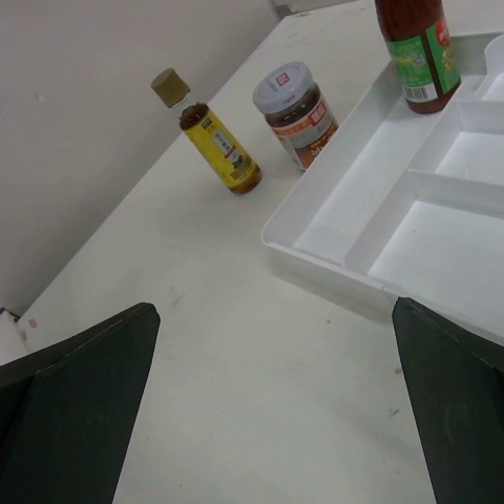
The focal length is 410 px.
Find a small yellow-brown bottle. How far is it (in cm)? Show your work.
Position in the image: (215, 138)
Opposite edges: (159, 74), (252, 188)
Apparent size = sqrt((252 - 159)**2 + (188 - 74)**2) = 147 px
Actual size ~ 15.2 cm
Distance from the camera = focal length * actual size / apparent size = 410 * 15.2 / 147 = 42.4 cm
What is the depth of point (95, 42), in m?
0.620
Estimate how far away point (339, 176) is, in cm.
40.6
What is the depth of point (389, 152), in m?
0.400
